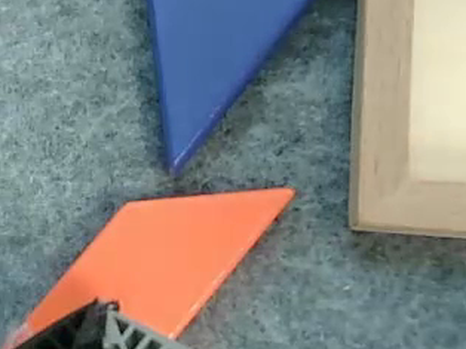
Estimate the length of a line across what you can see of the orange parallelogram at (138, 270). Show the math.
Real size ≈ 2.5 cm
Edge pixels: (96, 234), (193, 317)
Apparent size = √((193 - 96)² + (317 - 234)²) = 128 px
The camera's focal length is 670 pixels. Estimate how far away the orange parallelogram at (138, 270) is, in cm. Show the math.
Distance from the camera = focal length · real size / apparent size = 670 · 2.5 / 128 = 13.1 cm
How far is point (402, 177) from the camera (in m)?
0.130
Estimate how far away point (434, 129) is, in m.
0.136
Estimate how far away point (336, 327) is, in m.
0.135
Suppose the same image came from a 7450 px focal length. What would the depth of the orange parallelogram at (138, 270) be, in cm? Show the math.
Distance from the camera = focal length · real size / apparent size = 7450 · 2.5 / 128 = 145.5 cm
